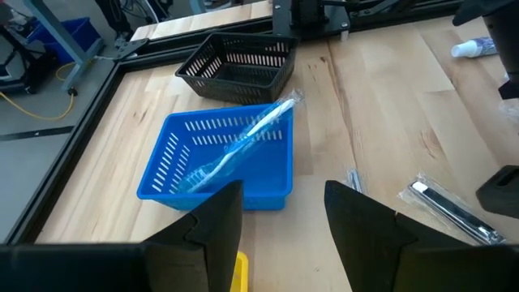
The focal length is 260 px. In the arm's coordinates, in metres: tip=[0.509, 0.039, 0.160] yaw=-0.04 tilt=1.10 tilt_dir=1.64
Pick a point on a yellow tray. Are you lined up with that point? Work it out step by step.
Yellow tray: at (242, 279)
Where the gripper would land if lowered vertically: below the picture
Gap right in the picture: about -0.048 m
Gap up in the picture: about -0.002 m
Picture right, in the arm's axes = (cos(yaw), sin(yaw)) = (cos(-0.04), sin(-0.04)) = (0.999, -0.040)
Picture up, in the arm's axes = (-sin(yaw), cos(yaw)) = (0.040, 0.999)
Move = gap right * picture right + gap up * picture up = -0.048 * (0.999, -0.040) + (-0.002) * (0.040, 0.999) = (-0.048, 0.000) m
Target = tip + move = (0.509, 0.039) + (-0.048, 0.000) = (0.461, 0.039) m
Length of the move = sqrt((-0.048)^2 + 0.000^2) = 0.048 m
Lined up (within 0.02 m)? 0.048 >= 0.02, so no
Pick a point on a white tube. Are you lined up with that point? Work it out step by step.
White tube: at (480, 47)
Where the gripper would land if lowered vertically: below the picture
Gap right in the picture: about 0.253 m
Gap up in the picture: about 0.264 m
Picture right, in the arm's axes = (cos(yaw), sin(yaw)) = (cos(-0.04), sin(-0.04)) = (0.999, -0.040)
Picture up, in the arm's axes = (-sin(yaw), cos(yaw)) = (0.040, 0.999)
Move = gap right * picture right + gap up * picture up = 0.253 * (0.999, -0.040) + 0.264 * (0.040, 0.999) = (0.263, 0.254) m
Target = tip + move = (0.509, 0.039) + (0.263, 0.254) = (0.772, 0.293) m
Length of the move = sqrt(0.263^2 + 0.254^2) = 0.366 m
Lined up (within 0.02 m)? 0.366 >= 0.02, so no
